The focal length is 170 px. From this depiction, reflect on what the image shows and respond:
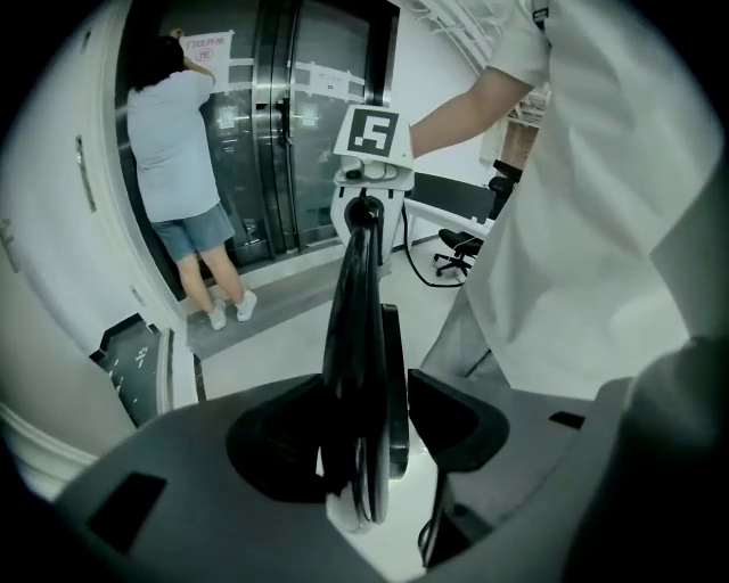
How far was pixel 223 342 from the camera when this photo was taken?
0.95 meters

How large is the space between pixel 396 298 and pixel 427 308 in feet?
0.96

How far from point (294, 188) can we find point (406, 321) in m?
1.37

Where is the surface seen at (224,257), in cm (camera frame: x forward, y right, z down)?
(80.1, -79.6, -17.2)

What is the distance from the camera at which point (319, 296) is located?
135.4 centimetres

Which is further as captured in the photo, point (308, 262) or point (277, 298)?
point (308, 262)

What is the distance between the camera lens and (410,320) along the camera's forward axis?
1384mm

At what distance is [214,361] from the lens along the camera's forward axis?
89.6 centimetres

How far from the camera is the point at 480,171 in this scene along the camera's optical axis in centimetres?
250.0

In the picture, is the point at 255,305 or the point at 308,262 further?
the point at 308,262

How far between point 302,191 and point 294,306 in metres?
0.90

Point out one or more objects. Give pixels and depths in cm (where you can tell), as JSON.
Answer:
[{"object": "chair", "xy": [459, 243], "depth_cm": 161.9}, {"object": "person", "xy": [177, 161]}]

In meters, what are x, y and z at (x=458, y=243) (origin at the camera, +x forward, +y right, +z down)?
(1.628, 0.939, -0.468)

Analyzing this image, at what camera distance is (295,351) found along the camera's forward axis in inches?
42.42

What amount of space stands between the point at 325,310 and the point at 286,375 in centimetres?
58.6

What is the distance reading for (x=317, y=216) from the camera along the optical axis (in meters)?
1.41

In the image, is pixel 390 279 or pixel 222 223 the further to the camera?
pixel 390 279

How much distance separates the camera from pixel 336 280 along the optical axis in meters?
1.43
